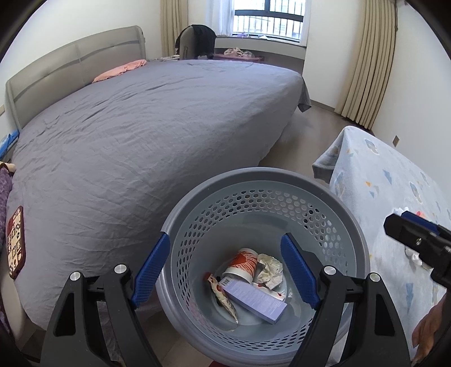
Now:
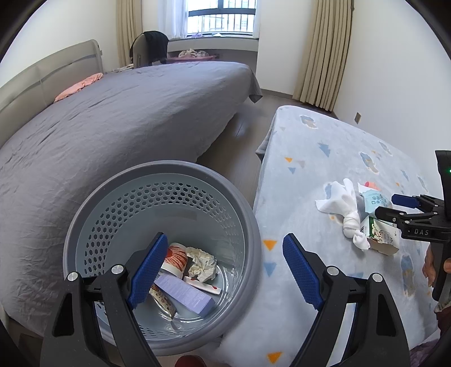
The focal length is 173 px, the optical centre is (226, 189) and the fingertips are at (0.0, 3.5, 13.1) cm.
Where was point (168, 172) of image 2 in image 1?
[277, 180]
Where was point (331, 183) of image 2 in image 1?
[396, 209]
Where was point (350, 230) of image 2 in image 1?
[410, 250]
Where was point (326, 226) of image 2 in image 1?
[396, 246]
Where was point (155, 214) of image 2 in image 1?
[242, 220]
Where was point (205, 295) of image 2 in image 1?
[281, 303]
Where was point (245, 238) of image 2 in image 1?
[357, 252]
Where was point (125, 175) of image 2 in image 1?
[232, 177]
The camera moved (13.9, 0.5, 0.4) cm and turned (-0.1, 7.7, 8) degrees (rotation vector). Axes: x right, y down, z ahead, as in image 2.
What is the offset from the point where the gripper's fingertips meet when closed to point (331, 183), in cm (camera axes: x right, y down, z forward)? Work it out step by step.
Same point in image 1: (396, 209)
Lens distortion: too large to triangulate
Depth ~ 27.2 cm
Right of the camera ~ 19.0 cm
Down from the camera ~ -1.1 cm
Offset = (right, down, depth) - fingertips = (19.0, -1.1, 27.2) - (0.0, 3.5, 13.1) = (19.0, -4.6, 14.1) cm
If I closed now, would that point be between the fingertips? no
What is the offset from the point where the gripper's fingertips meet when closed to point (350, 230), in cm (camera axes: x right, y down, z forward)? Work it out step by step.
Same point in image 1: (410, 250)
Lens distortion: too large to triangulate
Depth ~ 18.9 cm
Right of the camera ~ 17.2 cm
Down from the camera ~ 5.7 cm
Offset = (right, down, depth) - fingertips = (17.2, 5.7, 18.9) - (0.0, 3.5, 13.1) = (17.2, 2.2, 5.8) cm
If I closed now, would that point be between the fingertips? no
